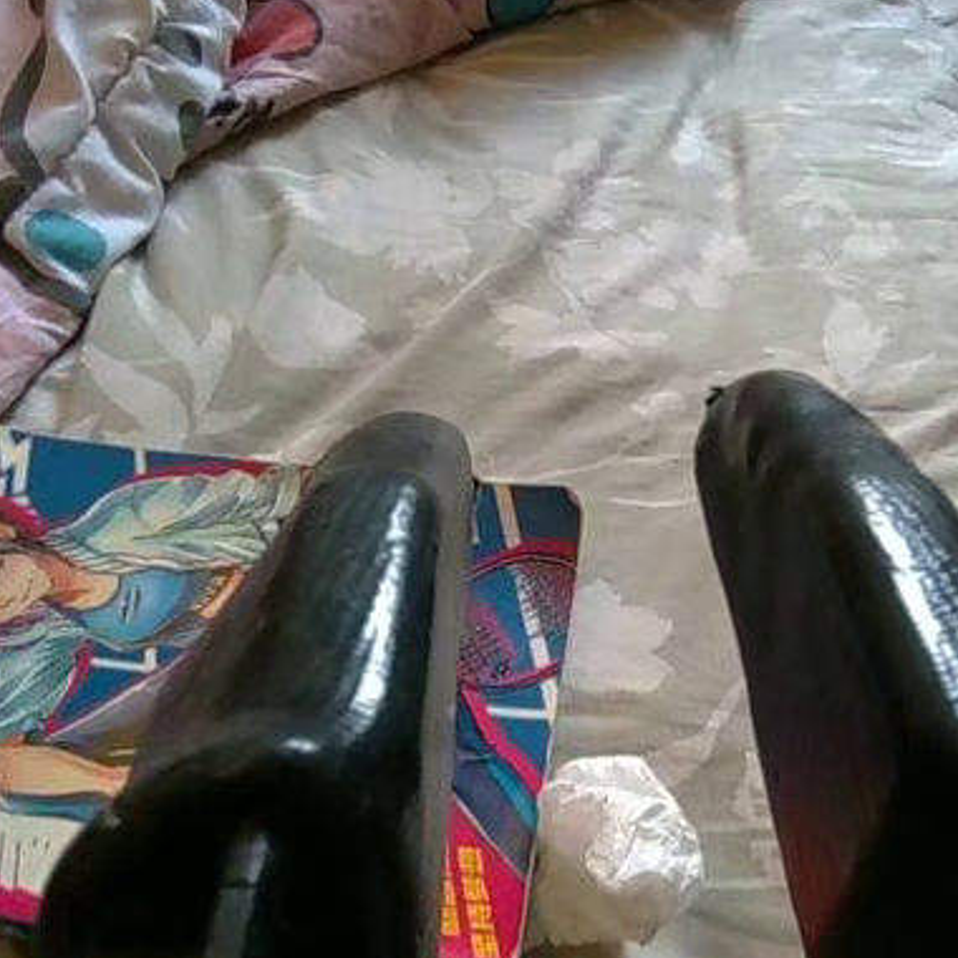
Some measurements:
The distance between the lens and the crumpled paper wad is 226 mm.
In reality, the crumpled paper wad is 41 mm wide.
